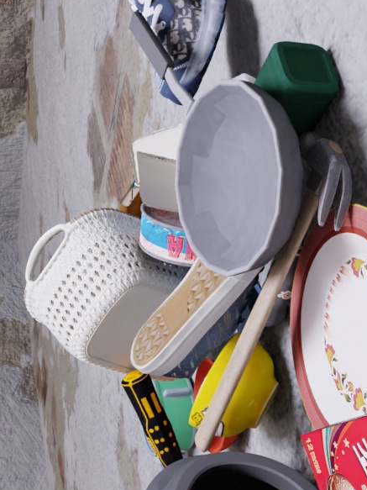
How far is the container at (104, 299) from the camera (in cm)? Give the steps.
Edges: (137, 217), (65, 349)
True size ≈ 19.2 cm
Size in the image = √((137 − 65)² + (349 − 217)²) = 150 px
Focal length ≈ 770 px
Depth = focal length × true size / size in the image = 770 × 19.2 / 150 = 98.6 cm
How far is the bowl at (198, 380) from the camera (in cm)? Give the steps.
Edges: (202, 360), (225, 449)
True size ≈ 11.7 cm
Size in the image = √((225 − 202)² + (449 − 360)²) = 92 px
Depth = focal length × true size / size in the image = 770 × 11.7 / 92 = 97.9 cm
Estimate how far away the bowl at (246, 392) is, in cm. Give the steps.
Edges: (239, 334), (192, 426)
True size ≈ 11.4 cm
Size in the image = √((239 − 192)² + (426 − 334)²) = 103 px
Depth = focal length × true size / size in the image = 770 × 11.4 / 103 = 85.2 cm
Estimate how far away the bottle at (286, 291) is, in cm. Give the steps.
Edges: (296, 252), (284, 321)
True size ≈ 7.1 cm
Size in the image = √((296 − 284)² + (321 − 252)²) = 70 px
Depth = focal length × true size / size in the image = 770 × 7.1 / 70 = 78.1 cm
